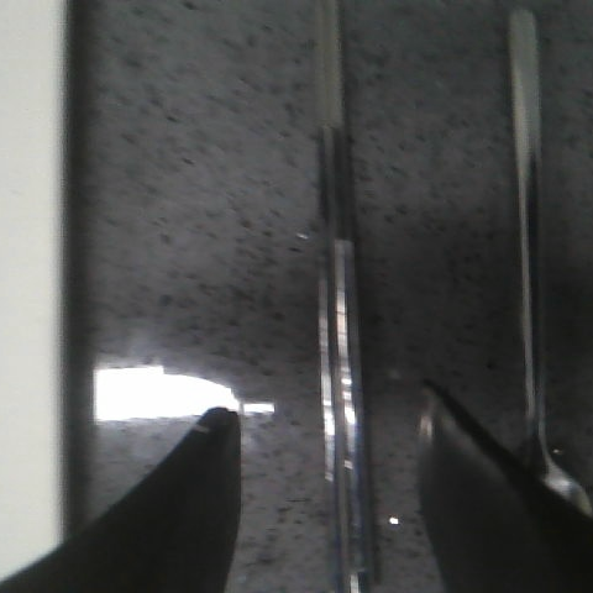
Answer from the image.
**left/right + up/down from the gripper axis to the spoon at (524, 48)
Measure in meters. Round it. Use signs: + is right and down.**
[+0.06, -0.07]

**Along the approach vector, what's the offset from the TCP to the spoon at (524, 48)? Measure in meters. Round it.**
0.10

